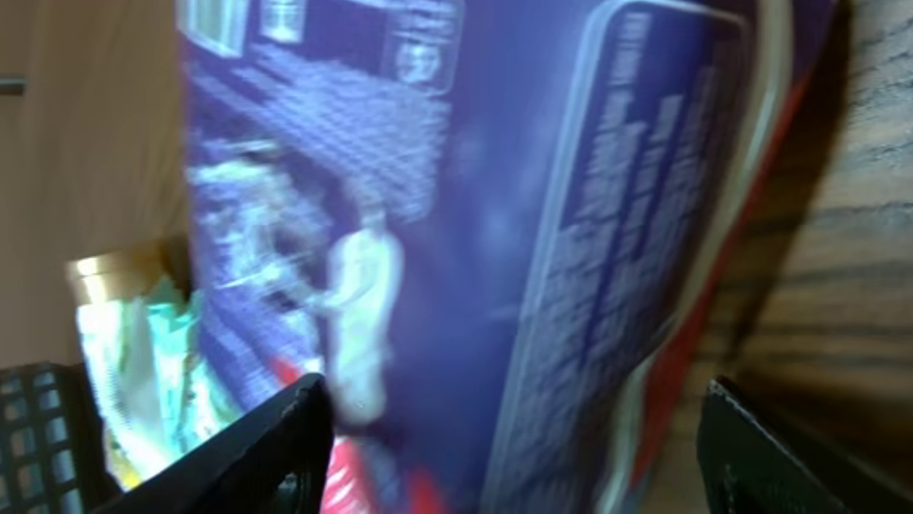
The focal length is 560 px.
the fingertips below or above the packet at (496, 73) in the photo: below
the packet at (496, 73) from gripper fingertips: 2.4 inches
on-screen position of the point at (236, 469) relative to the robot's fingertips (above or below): below
